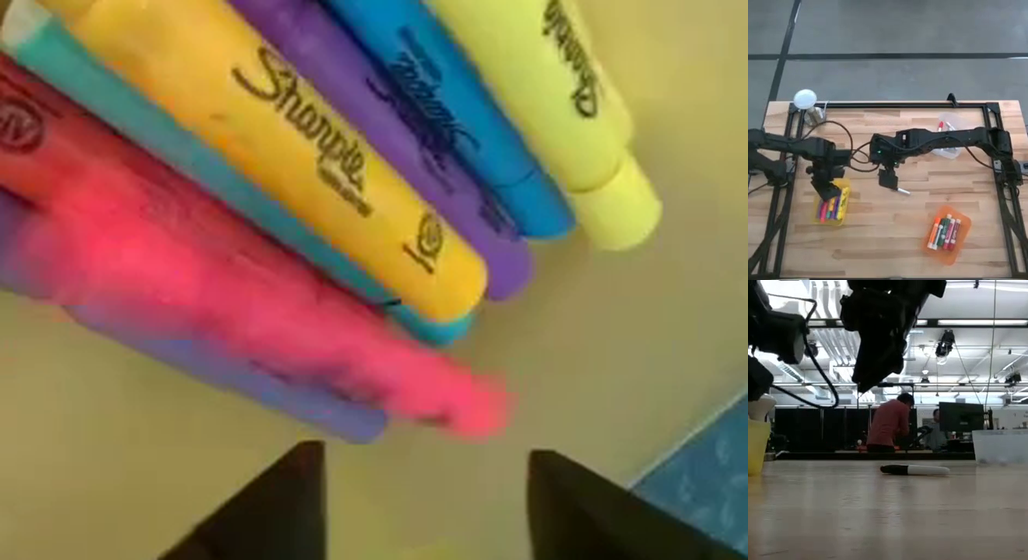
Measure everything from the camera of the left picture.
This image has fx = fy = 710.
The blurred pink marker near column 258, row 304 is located 4.5 centimeters from the end effector's fingertips.
